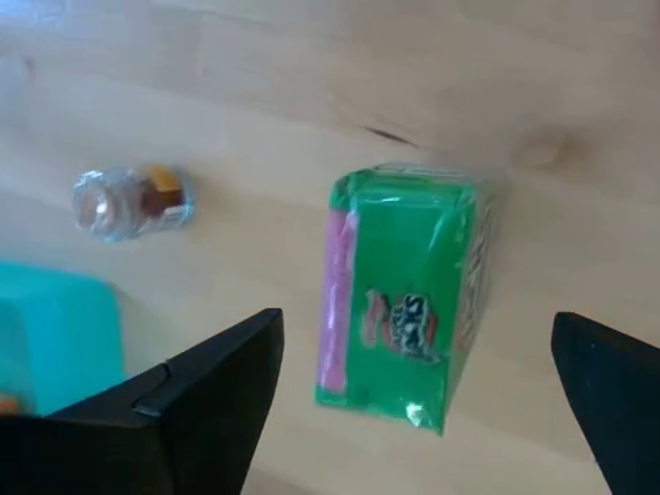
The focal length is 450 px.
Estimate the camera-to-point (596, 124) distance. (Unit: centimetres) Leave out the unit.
19.4
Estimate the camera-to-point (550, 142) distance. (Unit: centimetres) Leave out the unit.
20.3
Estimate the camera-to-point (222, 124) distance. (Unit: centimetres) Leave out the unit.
27.0
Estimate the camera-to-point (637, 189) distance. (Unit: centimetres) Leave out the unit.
19.3
